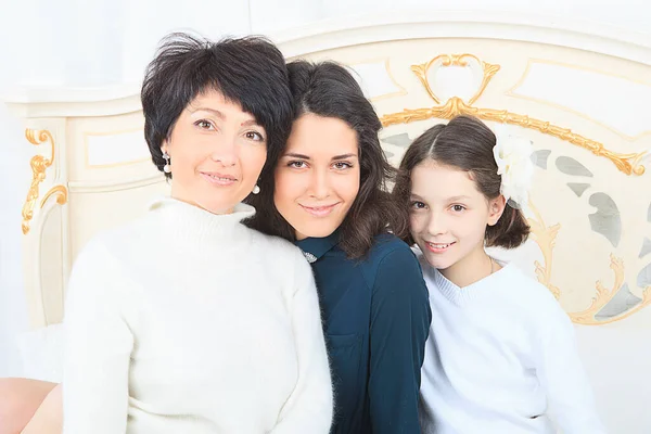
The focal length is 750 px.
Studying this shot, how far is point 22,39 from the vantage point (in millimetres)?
2438

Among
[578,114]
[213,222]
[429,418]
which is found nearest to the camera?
[213,222]

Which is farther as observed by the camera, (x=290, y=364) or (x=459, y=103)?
(x=459, y=103)

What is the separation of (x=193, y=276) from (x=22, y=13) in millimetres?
1598

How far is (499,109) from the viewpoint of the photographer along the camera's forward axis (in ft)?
6.99

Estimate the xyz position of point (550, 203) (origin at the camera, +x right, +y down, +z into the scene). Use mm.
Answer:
(643, -39, 2141)

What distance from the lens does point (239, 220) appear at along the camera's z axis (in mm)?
1329

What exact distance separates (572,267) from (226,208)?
4.06 ft

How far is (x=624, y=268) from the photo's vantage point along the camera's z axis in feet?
6.95

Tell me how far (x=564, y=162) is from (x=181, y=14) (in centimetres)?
127

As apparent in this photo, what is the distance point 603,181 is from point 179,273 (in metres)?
1.36

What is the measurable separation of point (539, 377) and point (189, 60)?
2.99 ft

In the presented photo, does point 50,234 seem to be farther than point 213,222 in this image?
Yes

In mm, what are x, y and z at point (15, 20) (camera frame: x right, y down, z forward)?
(-1002, -637, 2422)

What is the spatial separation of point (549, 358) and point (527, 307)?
11 centimetres

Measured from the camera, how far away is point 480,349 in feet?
5.01

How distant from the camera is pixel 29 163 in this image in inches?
92.7

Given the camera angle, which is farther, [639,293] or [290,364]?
[639,293]

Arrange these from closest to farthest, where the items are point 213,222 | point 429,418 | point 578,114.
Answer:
point 213,222 < point 429,418 < point 578,114

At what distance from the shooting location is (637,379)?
2.12 m

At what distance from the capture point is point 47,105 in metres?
2.24

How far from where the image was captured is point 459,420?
150 cm

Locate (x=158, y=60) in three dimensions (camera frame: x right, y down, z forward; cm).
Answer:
(-29, -27, 130)
